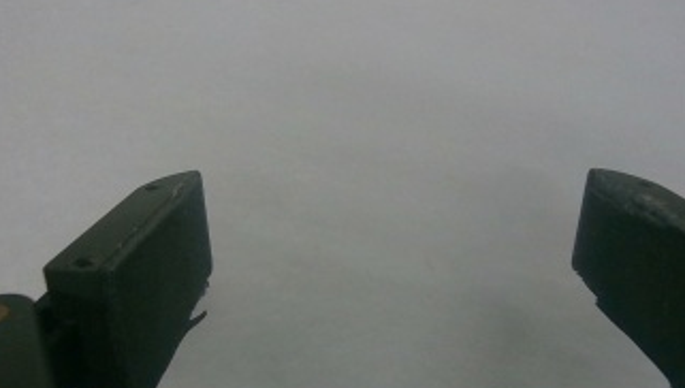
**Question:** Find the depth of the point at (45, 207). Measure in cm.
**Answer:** Somewhere near 12.8cm.

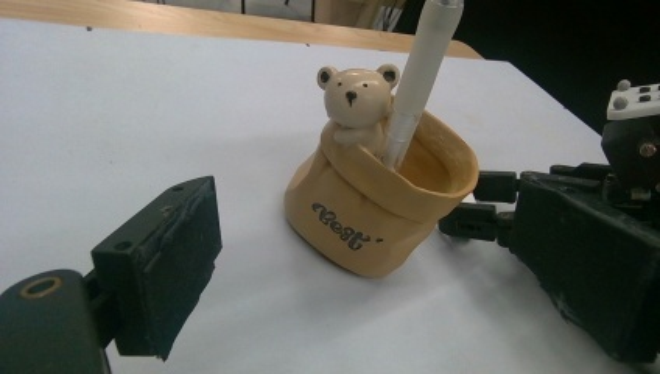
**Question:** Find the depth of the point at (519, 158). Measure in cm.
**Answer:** Somewhere near 35.9cm.

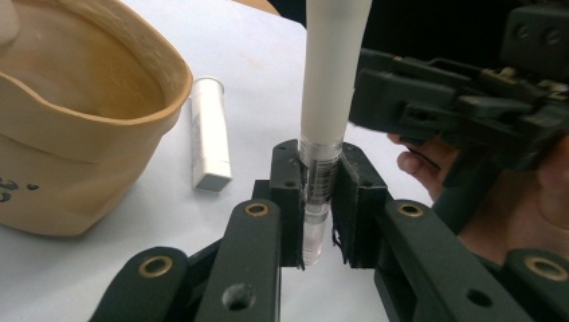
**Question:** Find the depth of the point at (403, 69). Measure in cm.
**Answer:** Somewhere near 17.7cm.

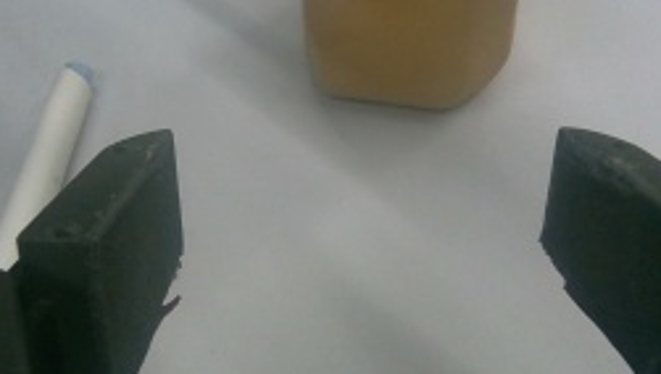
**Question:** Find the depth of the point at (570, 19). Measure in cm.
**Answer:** Somewhere near 21.8cm.

